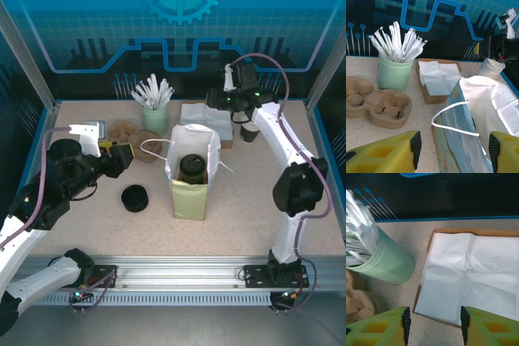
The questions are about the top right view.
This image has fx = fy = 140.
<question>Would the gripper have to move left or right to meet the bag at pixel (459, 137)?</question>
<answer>right</answer>
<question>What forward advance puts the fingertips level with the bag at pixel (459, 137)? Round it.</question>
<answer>14 cm</answer>
